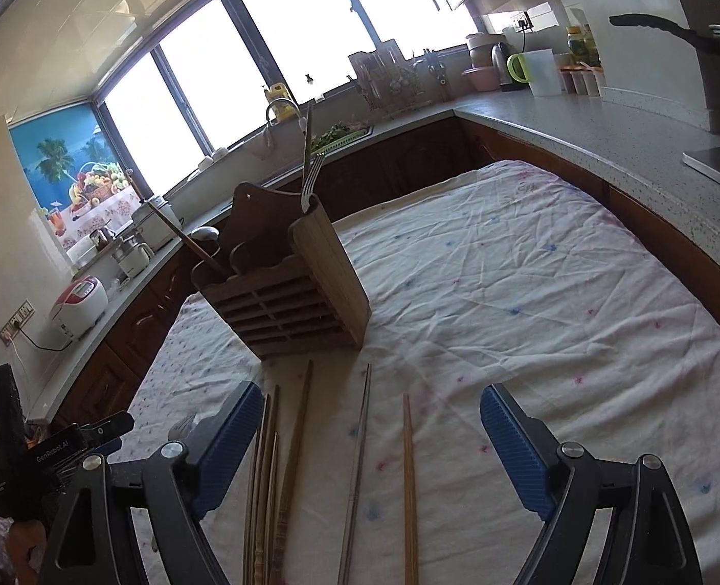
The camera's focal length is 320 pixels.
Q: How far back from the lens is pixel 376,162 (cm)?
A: Close to 120.6 centimetres.
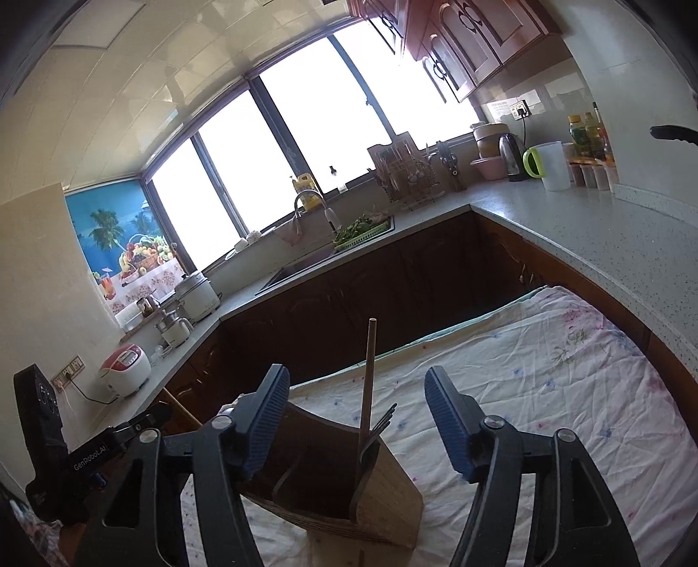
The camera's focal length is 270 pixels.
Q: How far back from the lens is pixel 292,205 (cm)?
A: Close to 184.2 centimetres.
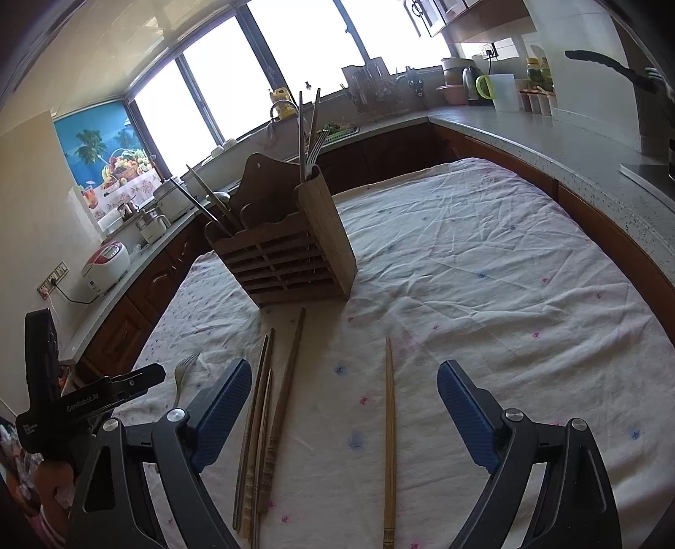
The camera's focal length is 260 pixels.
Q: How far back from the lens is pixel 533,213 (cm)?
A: Close to 27.6 centimetres.
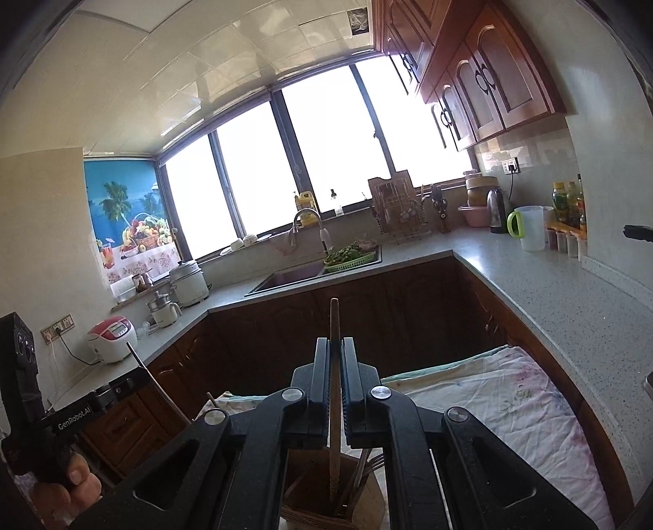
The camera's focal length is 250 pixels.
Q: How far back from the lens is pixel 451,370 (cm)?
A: Close to 44.8 centimetres.
